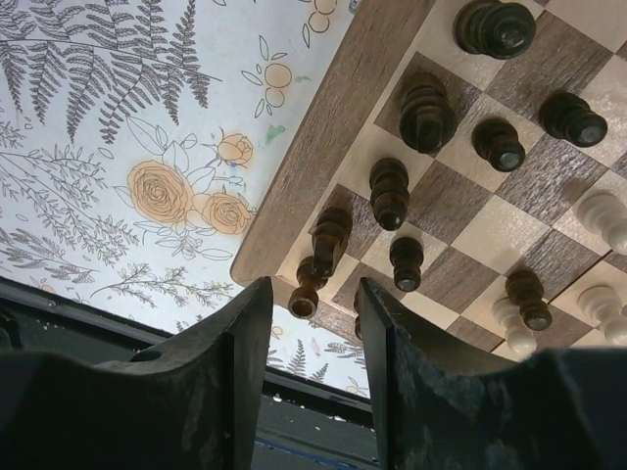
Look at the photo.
### Tell me the sideways offset of the dark pawn at [566, 117] relative to the end effector.
Just about 3.4 inches right.

### How much distance separates the camera from the dark pawn at [566, 117]?
I'd estimate 5.0 inches.

### In the approach direction, what's the distance between the fingertips and the square chequered wooden board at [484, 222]?
Close to 1.3 inches.

### hmm, the square chequered wooden board... left of my hand or right?
Right, no doubt.

